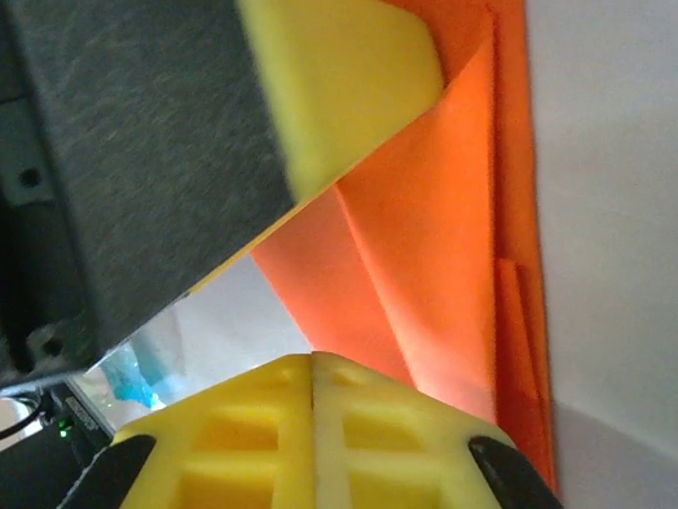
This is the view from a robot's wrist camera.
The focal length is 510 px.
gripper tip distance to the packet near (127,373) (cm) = 19
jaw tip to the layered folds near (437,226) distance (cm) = 4
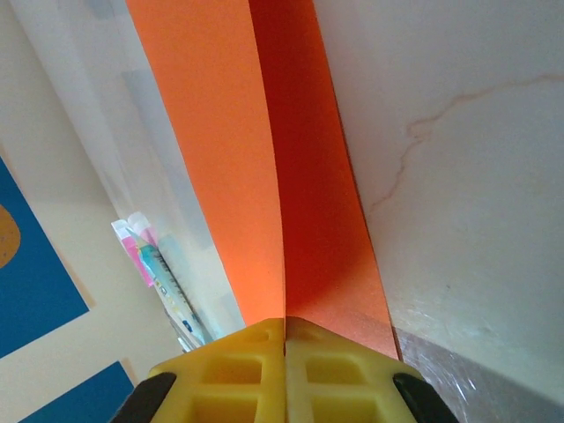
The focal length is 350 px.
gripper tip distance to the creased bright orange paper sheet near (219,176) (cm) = 7
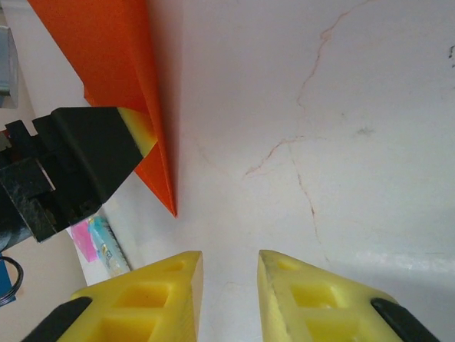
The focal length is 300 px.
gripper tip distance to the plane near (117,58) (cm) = 18
